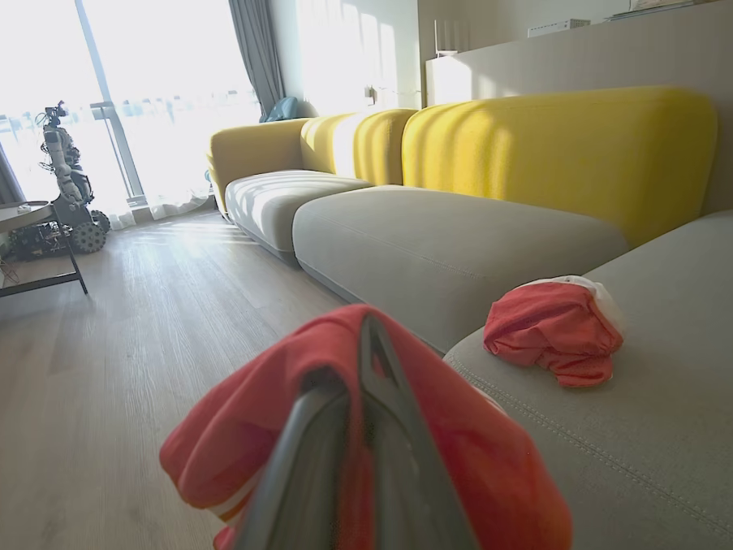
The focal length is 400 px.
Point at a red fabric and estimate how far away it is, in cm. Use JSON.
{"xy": [550, 330], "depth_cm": 48.5}
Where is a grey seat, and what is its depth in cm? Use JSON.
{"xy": [730, 427], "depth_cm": 39.3}
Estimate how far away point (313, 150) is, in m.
2.668
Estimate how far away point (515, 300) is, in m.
0.536
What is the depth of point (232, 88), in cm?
350.0
